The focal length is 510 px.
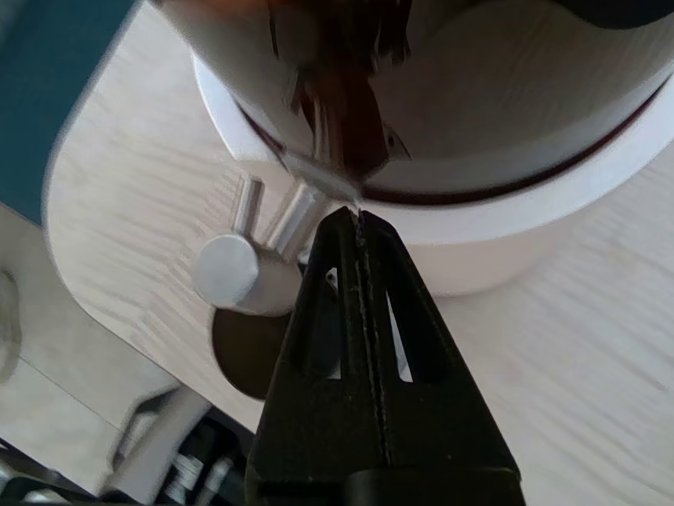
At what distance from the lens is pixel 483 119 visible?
5.22 inches

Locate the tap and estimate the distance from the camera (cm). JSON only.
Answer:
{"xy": [243, 266], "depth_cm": 16.5}

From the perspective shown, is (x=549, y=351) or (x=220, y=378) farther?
(x=220, y=378)

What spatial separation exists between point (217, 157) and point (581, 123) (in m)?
0.382

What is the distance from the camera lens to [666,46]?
0.121 metres

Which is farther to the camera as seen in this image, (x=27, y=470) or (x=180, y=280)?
(x=27, y=470)

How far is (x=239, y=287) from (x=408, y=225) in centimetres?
6.6

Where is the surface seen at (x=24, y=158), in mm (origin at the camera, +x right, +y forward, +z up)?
(-595, 929, 180)

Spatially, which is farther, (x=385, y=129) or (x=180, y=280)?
(x=180, y=280)

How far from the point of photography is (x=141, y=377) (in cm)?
126.5

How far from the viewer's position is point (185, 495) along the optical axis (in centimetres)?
98.8

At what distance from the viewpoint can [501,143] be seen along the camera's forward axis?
0.148 metres

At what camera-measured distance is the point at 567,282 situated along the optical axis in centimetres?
39.9

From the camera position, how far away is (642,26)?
10.5 cm

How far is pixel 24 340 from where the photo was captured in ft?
4.507

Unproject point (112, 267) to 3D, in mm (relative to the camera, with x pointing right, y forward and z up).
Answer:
(-219, 484, -14)

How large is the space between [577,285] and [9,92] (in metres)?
1.067

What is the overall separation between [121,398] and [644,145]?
134.3cm
